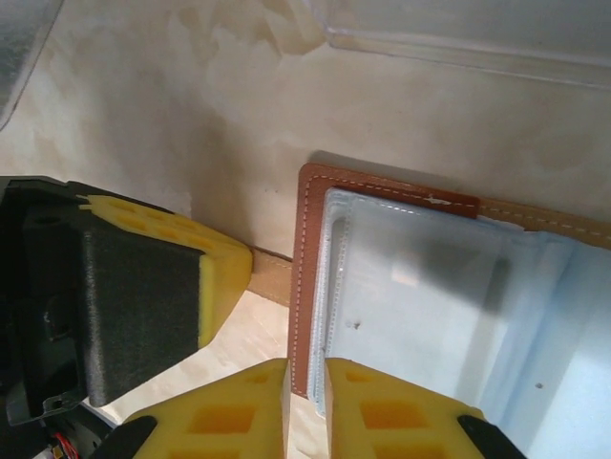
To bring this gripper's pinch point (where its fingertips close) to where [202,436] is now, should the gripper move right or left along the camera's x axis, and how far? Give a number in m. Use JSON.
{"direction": "left", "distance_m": 0.017}

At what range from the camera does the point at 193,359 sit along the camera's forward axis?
208 millimetres

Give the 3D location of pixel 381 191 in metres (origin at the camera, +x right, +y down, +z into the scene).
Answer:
(0.024, -0.013, 0.117)

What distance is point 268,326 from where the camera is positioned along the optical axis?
0.17 meters

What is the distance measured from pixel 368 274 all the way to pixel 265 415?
67mm

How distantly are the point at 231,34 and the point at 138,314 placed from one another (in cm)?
9.7

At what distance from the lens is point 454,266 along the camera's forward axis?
107 millimetres

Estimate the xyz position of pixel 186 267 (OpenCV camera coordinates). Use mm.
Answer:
(-37, 10, 116)

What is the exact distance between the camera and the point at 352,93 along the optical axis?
115 mm

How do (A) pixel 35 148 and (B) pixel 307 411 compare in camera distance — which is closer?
(B) pixel 307 411

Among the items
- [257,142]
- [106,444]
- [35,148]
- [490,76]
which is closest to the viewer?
[106,444]

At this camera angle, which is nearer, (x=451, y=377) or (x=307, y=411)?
(x=451, y=377)

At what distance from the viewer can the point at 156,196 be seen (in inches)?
6.95

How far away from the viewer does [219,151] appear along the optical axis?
0.15m

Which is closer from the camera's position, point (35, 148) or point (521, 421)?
point (521, 421)

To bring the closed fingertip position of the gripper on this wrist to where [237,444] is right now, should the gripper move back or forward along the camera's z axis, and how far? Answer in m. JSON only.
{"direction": "back", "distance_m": 0.036}

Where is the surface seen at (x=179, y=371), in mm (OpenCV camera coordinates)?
(-74, 81, 219)

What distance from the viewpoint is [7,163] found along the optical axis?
23.7 centimetres

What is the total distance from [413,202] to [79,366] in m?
0.11

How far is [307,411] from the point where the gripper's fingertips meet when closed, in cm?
9.4

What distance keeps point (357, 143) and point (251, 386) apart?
79mm

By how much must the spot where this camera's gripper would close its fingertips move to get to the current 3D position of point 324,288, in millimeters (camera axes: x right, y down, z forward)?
(6, -16, 43)

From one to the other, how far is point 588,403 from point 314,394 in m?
0.10

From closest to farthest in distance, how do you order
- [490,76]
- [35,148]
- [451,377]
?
[490,76] → [451,377] → [35,148]

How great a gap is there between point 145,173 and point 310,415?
13.6 centimetres

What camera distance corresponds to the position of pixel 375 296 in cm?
12.4

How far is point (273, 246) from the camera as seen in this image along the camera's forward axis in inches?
5.95
